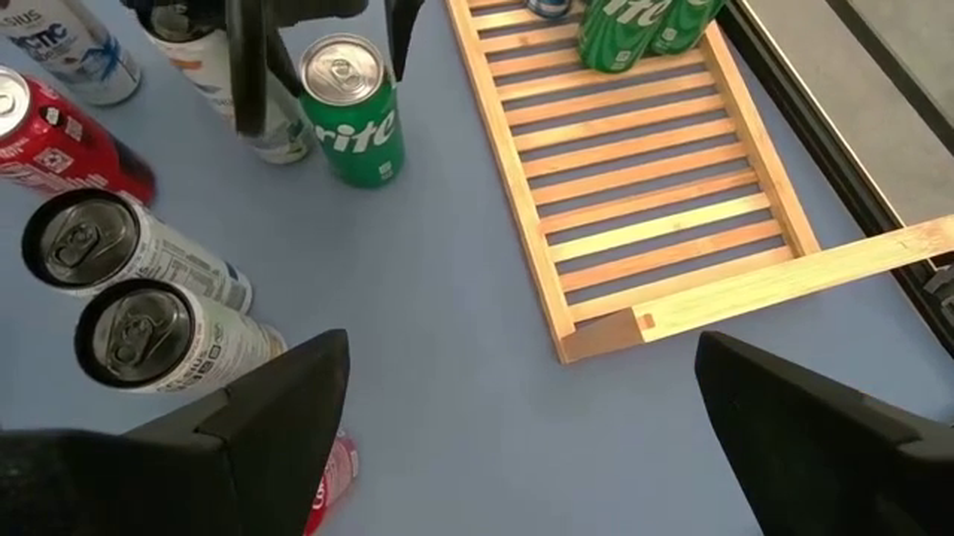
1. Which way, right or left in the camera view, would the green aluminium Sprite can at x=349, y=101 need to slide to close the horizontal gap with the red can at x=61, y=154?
Left.
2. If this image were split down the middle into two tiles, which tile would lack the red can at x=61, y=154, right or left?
Right.
